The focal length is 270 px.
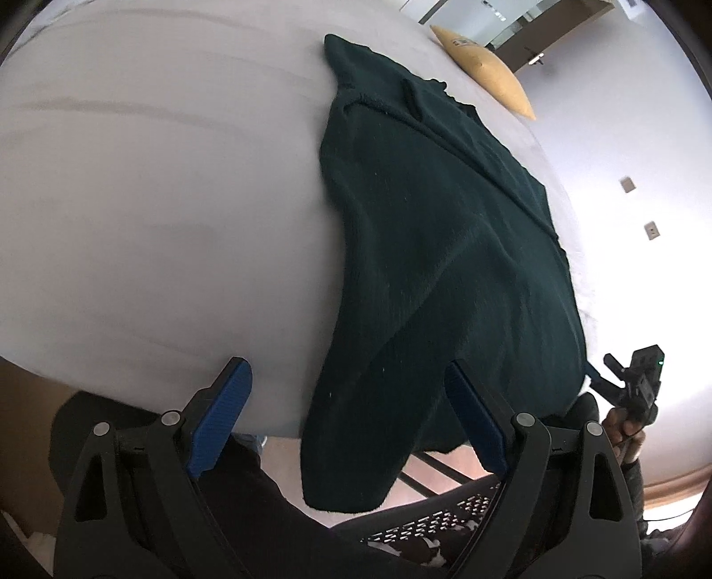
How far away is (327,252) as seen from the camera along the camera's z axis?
0.18m

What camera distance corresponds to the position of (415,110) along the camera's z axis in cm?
28.5

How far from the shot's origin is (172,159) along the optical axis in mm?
137

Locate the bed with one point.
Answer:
(156, 200)

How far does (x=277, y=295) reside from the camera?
0.15 metres

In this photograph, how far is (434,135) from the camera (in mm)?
285

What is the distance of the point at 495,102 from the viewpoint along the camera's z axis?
0.74m

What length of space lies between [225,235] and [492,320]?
226mm

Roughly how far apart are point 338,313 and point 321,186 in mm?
93

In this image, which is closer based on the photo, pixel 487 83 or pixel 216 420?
pixel 216 420

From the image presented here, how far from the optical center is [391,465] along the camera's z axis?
0.500ft

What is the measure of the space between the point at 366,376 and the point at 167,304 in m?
0.12

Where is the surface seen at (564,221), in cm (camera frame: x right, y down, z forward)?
(63.4, -21.1, 61.8)

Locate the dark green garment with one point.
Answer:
[445, 249]

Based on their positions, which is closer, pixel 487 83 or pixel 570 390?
pixel 570 390

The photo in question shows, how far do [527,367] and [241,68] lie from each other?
1.457ft

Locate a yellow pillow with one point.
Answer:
[485,71]

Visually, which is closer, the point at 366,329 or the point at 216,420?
the point at 216,420

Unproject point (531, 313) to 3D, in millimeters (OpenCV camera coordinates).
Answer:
(216, 25, 279)

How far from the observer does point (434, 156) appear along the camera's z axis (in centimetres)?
26.2
